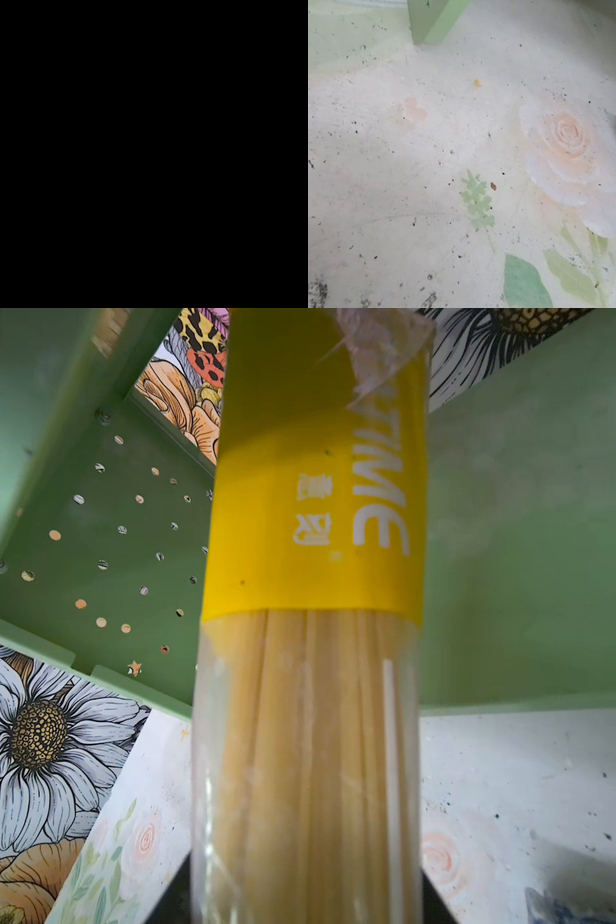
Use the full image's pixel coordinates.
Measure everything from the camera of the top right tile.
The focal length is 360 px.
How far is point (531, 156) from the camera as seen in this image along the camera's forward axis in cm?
26.4

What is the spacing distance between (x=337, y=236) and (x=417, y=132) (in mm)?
75

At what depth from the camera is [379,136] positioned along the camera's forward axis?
0.682 feet

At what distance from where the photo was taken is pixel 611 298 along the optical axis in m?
0.254

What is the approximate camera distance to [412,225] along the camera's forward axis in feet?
0.653

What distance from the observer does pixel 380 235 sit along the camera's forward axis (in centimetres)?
18.8

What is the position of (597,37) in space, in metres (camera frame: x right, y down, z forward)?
(0.141, -0.115, 0.378)

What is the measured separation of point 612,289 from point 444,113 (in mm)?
160

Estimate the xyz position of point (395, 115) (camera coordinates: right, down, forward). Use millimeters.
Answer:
(-41, -23, 219)

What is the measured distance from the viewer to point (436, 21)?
0.725ft

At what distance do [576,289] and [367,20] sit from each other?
0.213 m

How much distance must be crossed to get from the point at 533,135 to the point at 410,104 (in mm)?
100

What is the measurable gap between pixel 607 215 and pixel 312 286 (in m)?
0.214

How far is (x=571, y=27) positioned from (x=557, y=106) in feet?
0.343

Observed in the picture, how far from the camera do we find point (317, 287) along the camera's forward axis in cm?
16.5

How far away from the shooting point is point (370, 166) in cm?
19.9

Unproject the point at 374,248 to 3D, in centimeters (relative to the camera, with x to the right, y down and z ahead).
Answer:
(-4.5, 4.4, 18.4)

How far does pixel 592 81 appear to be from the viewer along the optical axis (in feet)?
1.122
